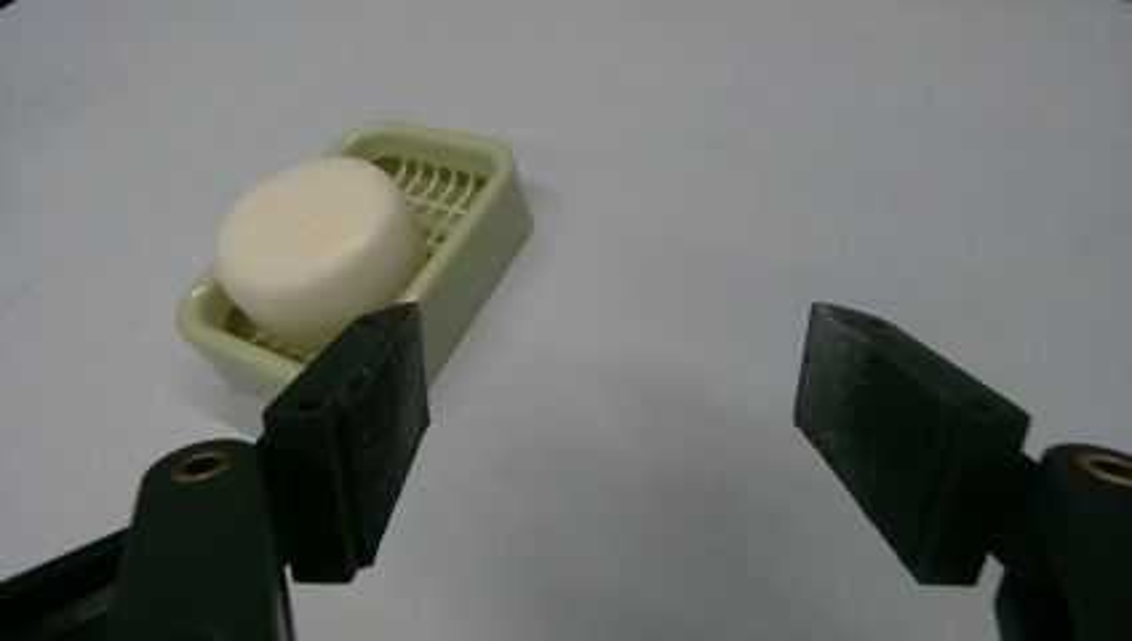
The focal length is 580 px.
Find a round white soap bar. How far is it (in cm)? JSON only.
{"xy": [319, 239], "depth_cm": 17.8}
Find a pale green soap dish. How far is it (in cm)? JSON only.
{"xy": [449, 166], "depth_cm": 24.1}
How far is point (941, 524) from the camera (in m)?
0.071
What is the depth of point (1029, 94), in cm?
25.6
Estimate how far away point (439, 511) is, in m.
0.177
